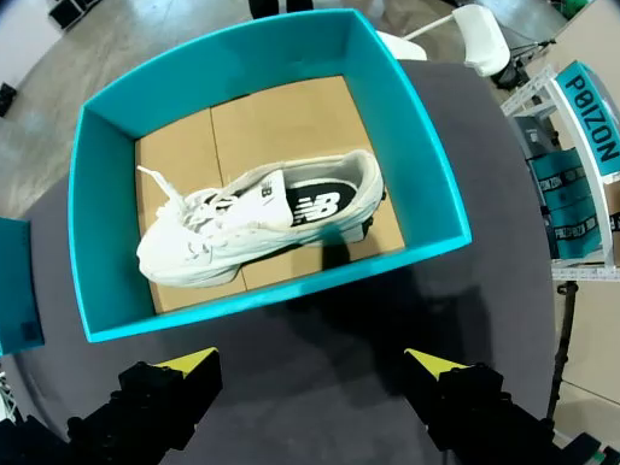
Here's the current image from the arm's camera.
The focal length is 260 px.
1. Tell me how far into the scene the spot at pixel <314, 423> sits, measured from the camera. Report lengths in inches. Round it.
11 in
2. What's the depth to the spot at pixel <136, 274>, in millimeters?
284 mm
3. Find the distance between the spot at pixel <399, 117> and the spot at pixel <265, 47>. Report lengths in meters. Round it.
0.19 m
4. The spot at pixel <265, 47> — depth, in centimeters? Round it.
26 cm
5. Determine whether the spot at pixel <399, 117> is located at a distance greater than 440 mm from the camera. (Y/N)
N
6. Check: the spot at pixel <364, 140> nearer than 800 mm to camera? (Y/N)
Y
